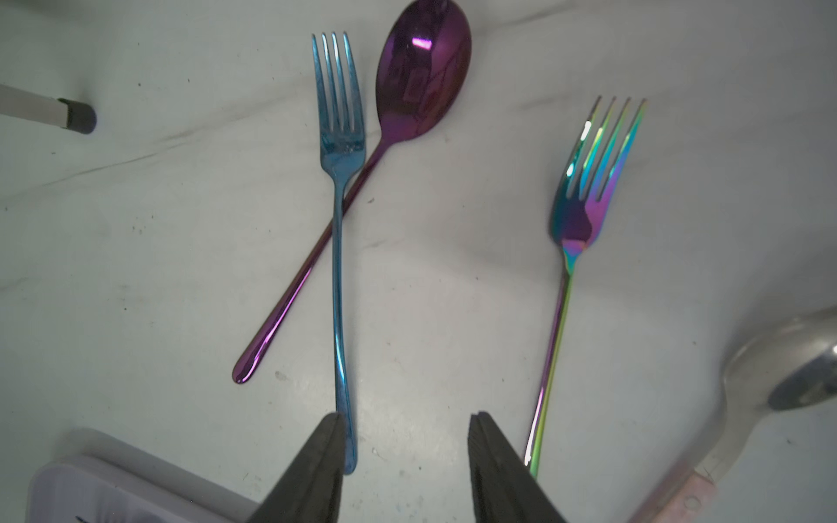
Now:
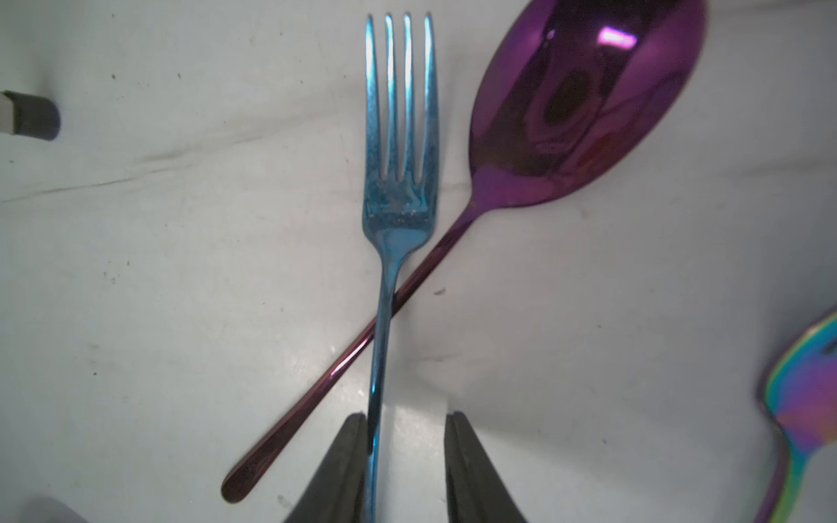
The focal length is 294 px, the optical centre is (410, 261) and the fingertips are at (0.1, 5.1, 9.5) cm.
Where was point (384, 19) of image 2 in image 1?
[321, 36]
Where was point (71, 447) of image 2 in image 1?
[106, 374]
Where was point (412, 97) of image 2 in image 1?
[343, 80]
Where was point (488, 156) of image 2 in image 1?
[387, 109]
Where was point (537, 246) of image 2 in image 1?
[424, 164]
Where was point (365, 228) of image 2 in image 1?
[322, 164]
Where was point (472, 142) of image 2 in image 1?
[378, 105]
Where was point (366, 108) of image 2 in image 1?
[316, 89]
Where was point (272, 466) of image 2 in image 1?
[268, 349]
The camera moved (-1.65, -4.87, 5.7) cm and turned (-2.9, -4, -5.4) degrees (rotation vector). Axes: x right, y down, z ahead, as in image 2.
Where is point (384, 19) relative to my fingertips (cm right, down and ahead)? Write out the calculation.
In image 1: (321, 36)
Lens distortion: small, but non-square pixels can throw off triangulation
Estimated depth ≈ 8.8 cm
Right of the camera ≈ -0.8 cm
Down from the camera ≈ -6.8 cm
From the fingertips = (right, down, depth) - fingertips = (-0.8, -6.8, 8.8) - (0.1, 5.1, 9.5) = (-0.9, -11.9, -0.7) cm
Between the fingers? no
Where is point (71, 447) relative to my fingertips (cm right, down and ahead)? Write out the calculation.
In image 1: (106, 374)
Lens distortion: small
Without the rotation = (106, 374) rotated by (2.9, 4, 5.4) degrees = (142, 325)
Disparity in y = 325 - 447 = -122 px
Pixels from centre = 325 - 261 = 64 px
Depth = (focal length × move down - pixels from centre × move ahead) / disparity = (294 × (-4.87) - 64 × 5.7) / (-122) = (-1431.78 - 364.8) / (-122) = -1796.58 / (-122) = 14.7 cm
Right of the camera ≈ -17.1 cm
Down from the camera ≈ 8.7 cm
From the fingertips = (right, down, depth) - fingertips = (-17.1, 8.7, 14.7) - (0.1, 5.1, 9.5) = (-17.2, 3.6, 5.2) cm
Between the fingers? no
